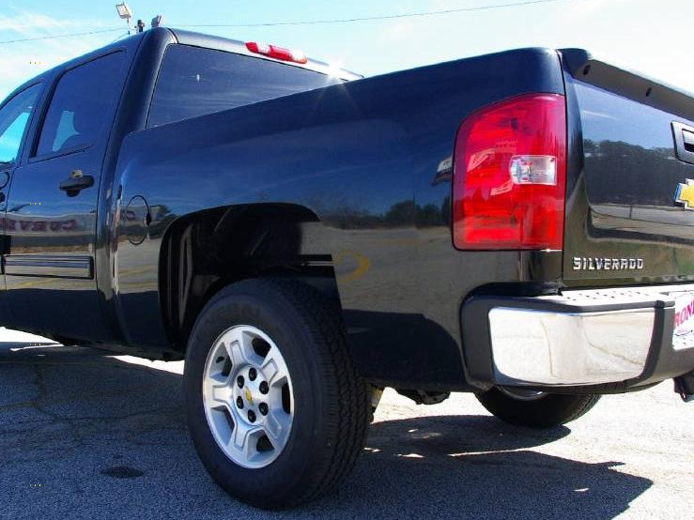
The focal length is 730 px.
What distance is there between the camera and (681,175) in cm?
272

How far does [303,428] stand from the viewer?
8.12 ft

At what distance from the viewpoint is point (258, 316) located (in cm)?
262

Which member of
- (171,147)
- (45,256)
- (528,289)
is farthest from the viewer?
(45,256)

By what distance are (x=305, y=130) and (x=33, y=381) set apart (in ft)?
11.4

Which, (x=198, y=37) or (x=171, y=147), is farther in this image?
(x=198, y=37)

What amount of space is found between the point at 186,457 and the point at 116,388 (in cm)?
179

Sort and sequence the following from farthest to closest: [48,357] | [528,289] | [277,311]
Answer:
[48,357] → [277,311] → [528,289]

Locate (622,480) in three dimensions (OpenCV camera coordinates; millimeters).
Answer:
(1170, 936, 3196)

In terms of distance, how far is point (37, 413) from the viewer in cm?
413

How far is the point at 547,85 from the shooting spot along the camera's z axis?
7.11 ft

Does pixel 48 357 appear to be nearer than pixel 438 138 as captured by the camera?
No

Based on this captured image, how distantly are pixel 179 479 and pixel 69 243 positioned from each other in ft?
4.28

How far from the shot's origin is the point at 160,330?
3.17m

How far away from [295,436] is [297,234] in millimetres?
797

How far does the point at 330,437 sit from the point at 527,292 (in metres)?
0.83

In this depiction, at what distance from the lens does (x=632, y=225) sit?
2.47m

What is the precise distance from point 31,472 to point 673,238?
271cm

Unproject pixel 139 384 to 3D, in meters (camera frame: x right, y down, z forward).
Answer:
(-1.45, 0.87, 5.12)

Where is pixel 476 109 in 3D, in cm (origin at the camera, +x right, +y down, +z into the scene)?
(39, -45, 218)

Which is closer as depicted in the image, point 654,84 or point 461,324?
point 461,324

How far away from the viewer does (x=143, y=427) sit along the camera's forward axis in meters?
3.89

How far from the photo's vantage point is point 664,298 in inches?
90.9
